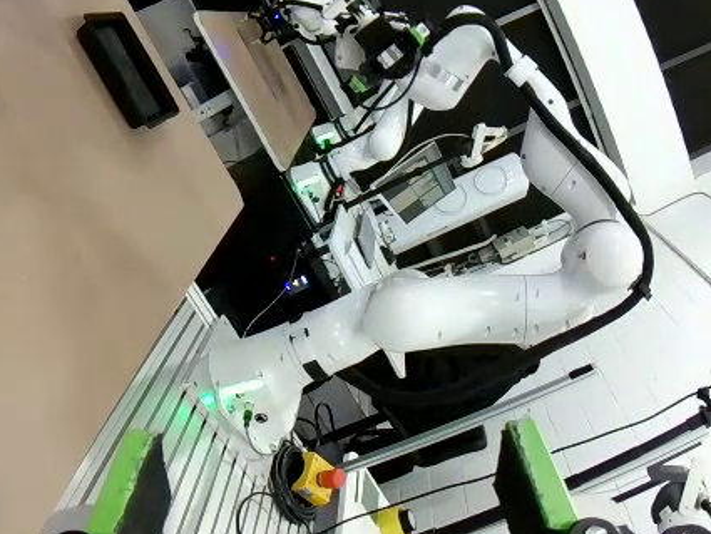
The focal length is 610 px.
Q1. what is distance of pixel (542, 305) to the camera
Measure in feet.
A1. 2.9

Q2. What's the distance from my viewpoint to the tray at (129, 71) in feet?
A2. 2.7

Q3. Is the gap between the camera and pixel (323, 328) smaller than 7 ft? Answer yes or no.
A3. Yes.

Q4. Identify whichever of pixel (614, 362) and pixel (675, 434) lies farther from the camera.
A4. pixel (614, 362)

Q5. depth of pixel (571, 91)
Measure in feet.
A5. 15.2

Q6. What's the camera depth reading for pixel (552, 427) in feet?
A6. 10.6

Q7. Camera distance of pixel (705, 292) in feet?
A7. 11.2

